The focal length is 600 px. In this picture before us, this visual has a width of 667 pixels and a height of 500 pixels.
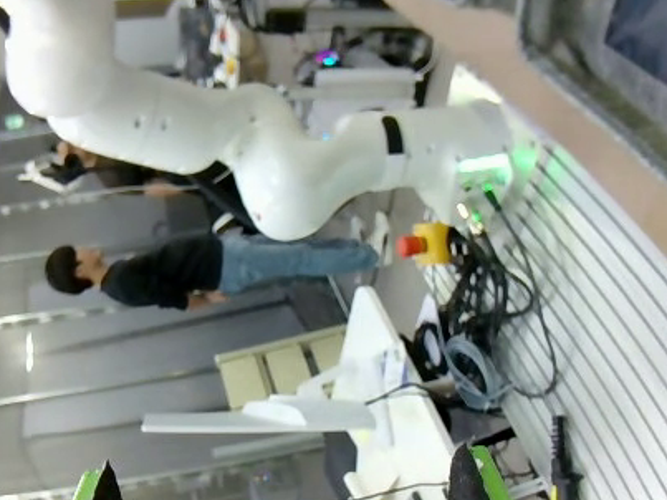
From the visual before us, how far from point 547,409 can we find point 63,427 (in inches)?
111.03

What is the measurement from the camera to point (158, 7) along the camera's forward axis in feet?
10.651

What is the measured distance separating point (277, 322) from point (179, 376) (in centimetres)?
77.9

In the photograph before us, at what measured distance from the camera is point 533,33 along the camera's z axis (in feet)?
1.581

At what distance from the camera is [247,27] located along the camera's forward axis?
7.281ft

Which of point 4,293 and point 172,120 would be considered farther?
point 4,293

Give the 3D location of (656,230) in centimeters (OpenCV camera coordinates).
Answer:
(27.2, -2.2, 46.3)

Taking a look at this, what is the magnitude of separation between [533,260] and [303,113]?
6.224 ft

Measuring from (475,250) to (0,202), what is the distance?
4.184 meters

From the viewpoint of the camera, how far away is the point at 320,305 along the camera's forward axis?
3.839 metres

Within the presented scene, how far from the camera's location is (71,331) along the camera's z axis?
11.265 feet

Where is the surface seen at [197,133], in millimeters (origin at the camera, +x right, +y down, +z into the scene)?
(-160, -142, 709)

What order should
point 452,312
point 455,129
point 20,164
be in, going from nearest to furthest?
1. point 455,129
2. point 452,312
3. point 20,164

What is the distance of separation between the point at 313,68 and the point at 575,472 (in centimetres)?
205.5

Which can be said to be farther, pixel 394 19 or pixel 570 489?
pixel 394 19

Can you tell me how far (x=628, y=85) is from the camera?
1.504 feet

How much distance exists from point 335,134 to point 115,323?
315.0 cm

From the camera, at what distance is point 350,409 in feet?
3.173

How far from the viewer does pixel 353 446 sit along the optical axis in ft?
4.664

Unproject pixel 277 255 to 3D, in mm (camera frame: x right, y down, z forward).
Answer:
(-238, 24, 2580)

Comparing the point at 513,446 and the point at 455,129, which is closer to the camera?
the point at 455,129

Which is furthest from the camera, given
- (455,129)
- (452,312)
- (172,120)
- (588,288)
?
(452,312)

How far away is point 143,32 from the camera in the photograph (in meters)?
4.583
